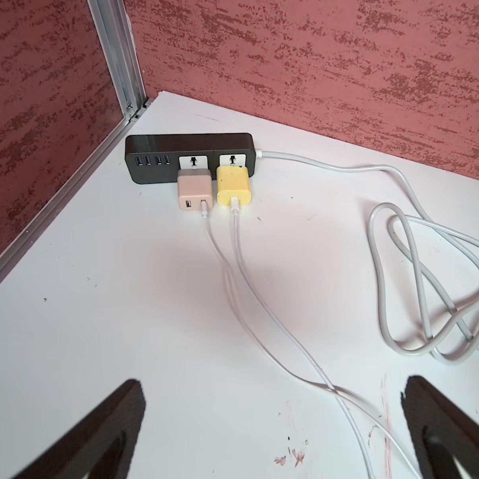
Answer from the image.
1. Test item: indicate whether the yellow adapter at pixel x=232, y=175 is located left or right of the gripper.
For the yellow adapter at pixel x=232, y=175, it's left.
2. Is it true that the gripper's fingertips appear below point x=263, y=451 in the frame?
No.
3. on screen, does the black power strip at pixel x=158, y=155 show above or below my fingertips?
The black power strip at pixel x=158, y=155 appears above the fingertips in the picture.
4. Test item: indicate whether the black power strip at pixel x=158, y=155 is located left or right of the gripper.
For the black power strip at pixel x=158, y=155, it's left.
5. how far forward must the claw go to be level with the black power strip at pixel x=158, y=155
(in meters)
About 0.270 meters along the axis.
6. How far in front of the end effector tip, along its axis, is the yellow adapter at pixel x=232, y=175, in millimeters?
284 millimeters along the approach axis.
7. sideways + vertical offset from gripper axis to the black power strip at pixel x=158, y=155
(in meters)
The sideways and vertical offset from the gripper's axis to the black power strip at pixel x=158, y=155 is 0.139 meters to the left and 0.024 meters up.
